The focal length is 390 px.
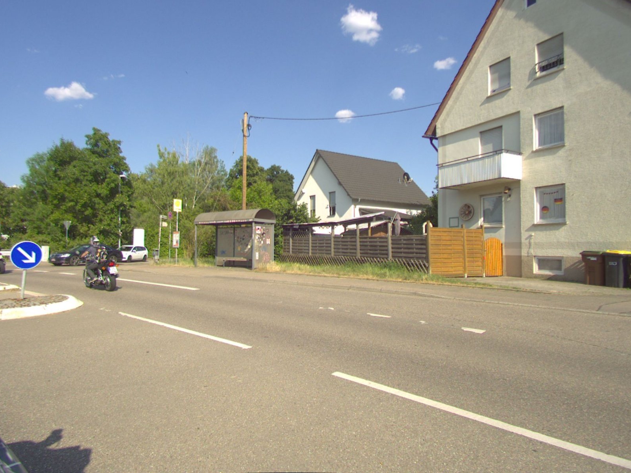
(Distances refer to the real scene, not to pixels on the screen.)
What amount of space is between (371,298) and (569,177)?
8992 mm

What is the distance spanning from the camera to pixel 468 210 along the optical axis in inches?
702

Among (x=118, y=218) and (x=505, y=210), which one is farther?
(x=118, y=218)

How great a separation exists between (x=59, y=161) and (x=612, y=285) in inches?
1618

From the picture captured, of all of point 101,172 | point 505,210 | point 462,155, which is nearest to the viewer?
point 505,210

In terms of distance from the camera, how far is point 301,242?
21.2m

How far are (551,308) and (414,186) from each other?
33435 mm

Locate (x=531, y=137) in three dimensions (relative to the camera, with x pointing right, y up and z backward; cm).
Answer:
(813, 363, -1534)

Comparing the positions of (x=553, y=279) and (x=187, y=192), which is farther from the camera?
(x=187, y=192)

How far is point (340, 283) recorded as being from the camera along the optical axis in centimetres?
1305

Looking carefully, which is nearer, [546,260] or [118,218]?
[546,260]

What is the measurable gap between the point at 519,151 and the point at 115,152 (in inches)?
1409

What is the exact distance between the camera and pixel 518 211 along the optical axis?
15.9 m

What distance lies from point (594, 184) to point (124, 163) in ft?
124

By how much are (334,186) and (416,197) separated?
28.9ft

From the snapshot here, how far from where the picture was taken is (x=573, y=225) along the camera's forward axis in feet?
46.1

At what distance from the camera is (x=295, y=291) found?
11907 mm

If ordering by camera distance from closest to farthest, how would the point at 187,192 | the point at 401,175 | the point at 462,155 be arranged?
the point at 462,155, the point at 401,175, the point at 187,192

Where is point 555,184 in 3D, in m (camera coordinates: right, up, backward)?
(8.54, 1.81, -14.56)

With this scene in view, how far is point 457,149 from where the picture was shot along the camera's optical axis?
1847 cm

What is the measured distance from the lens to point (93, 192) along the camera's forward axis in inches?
1435

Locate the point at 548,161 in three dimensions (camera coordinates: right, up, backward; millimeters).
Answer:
(8430, 2649, -14778)

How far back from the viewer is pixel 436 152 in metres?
19.6
